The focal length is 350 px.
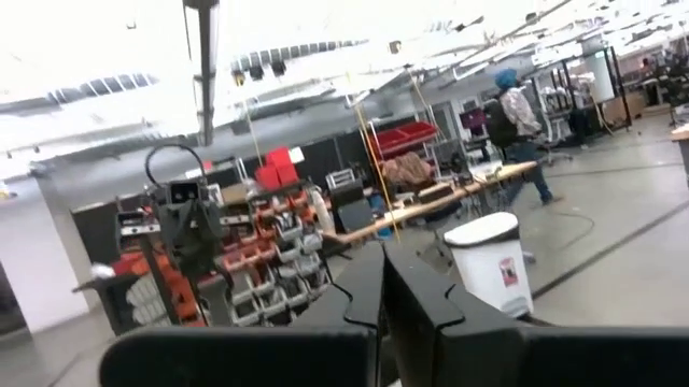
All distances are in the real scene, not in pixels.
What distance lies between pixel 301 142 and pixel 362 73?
1.29 meters

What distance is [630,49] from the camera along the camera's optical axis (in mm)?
5027

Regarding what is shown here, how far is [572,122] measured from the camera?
17.739 ft

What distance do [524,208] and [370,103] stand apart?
2470 mm

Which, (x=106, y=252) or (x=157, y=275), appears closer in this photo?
(x=157, y=275)

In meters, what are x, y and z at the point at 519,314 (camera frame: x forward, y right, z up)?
(2.149, 1.082, -0.741)

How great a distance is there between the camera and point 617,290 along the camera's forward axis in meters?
2.11

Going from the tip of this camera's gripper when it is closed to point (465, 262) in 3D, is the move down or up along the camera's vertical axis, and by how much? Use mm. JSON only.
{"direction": "down", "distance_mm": 386}

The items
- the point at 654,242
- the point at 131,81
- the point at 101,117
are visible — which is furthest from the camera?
the point at 101,117

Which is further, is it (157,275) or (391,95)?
(391,95)

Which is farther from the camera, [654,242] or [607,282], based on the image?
[654,242]

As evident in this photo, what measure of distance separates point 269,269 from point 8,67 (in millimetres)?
2960

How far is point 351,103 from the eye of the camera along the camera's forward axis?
16.106 ft

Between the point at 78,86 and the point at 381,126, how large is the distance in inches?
138.90

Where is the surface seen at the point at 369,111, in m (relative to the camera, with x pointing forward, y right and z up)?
(4.949, 0.339, 1.205)

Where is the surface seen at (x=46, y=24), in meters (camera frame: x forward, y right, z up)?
(2.727, -2.373, 1.363)

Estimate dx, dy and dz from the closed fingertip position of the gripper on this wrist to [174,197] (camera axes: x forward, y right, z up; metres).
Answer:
(0.453, -0.289, 0.016)

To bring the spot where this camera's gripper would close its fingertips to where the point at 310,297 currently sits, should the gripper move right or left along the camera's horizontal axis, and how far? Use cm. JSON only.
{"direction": "left", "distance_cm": 24.5}

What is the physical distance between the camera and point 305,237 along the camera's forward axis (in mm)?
2329

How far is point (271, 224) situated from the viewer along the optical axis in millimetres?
2268

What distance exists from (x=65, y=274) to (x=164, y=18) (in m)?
3.37

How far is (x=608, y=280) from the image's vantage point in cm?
223.3

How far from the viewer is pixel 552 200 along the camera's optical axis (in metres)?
4.24

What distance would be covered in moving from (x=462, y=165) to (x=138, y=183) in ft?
13.12

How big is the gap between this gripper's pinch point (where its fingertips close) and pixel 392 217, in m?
2.44

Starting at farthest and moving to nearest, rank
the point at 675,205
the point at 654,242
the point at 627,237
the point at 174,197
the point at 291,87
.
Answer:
1. the point at 291,87
2. the point at 675,205
3. the point at 627,237
4. the point at 654,242
5. the point at 174,197

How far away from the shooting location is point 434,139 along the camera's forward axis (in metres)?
4.55
